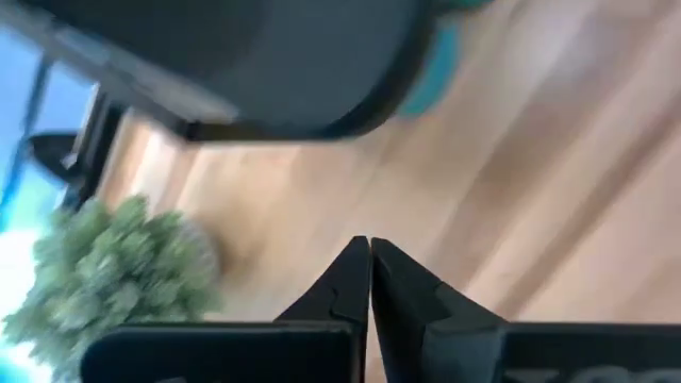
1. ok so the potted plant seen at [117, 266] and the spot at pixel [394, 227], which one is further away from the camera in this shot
The spot at pixel [394, 227] lies farther out.
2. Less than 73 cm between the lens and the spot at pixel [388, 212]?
Yes
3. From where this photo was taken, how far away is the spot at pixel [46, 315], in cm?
Maybe 21.7 cm.
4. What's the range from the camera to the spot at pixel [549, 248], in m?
The depth is 0.261 m.
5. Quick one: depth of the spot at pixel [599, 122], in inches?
I'd say 9.5 in.
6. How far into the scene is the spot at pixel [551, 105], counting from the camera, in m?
0.247 m or so.
